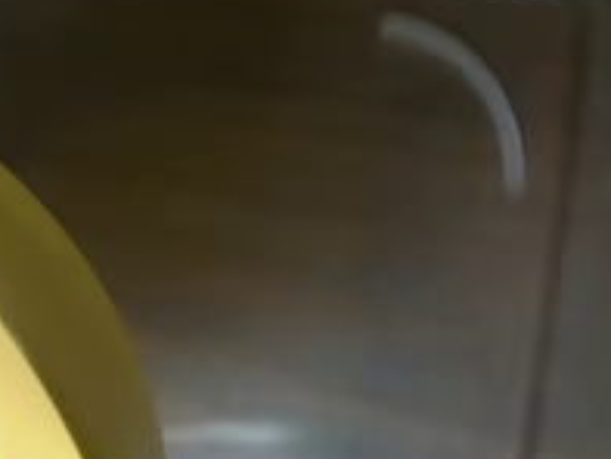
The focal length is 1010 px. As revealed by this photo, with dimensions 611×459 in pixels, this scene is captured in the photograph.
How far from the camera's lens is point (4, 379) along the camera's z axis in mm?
109

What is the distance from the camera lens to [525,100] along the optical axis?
185 mm

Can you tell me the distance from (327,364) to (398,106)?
50mm

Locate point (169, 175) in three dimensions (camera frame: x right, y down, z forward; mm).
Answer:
(-27, -11, 194)

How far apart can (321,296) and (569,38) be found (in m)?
0.063

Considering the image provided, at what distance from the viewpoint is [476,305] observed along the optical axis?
189 mm

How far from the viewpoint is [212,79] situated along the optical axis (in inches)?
7.53

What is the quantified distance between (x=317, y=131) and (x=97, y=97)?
44 millimetres

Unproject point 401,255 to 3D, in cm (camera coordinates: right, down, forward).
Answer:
(1.7, 0.5, 19.0)

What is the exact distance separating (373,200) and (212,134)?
0.107ft

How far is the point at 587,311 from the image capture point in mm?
187

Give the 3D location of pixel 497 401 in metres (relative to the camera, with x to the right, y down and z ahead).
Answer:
(0.034, 0.031, 0.190)

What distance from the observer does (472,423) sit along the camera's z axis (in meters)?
0.191

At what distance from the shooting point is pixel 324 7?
0.187 metres

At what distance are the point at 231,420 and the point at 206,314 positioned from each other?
21 millimetres

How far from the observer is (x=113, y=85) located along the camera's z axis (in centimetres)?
19.4

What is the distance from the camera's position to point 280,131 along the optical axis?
19.1 centimetres
